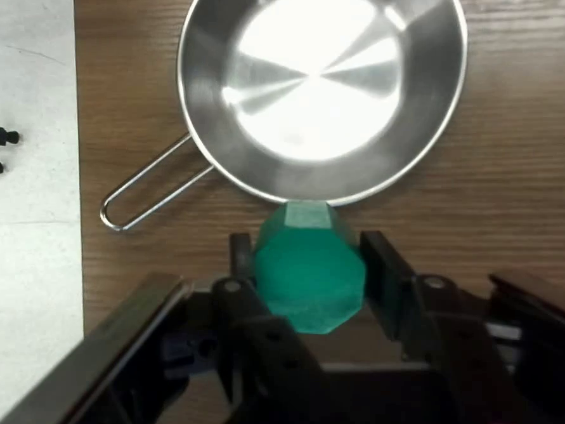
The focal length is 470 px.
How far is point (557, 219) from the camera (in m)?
0.236
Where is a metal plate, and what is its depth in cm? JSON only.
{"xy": [322, 66], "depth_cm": 25.4}
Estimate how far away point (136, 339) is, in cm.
10.2
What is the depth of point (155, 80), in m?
0.277
